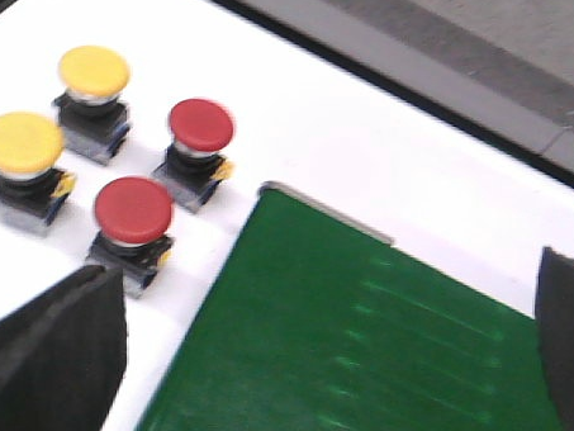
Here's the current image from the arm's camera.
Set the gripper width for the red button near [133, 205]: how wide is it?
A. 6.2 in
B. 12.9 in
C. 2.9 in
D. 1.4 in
D
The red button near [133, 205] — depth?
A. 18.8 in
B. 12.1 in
B
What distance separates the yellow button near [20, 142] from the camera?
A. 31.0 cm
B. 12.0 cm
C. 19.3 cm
A
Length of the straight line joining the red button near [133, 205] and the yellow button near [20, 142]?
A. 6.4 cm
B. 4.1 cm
A
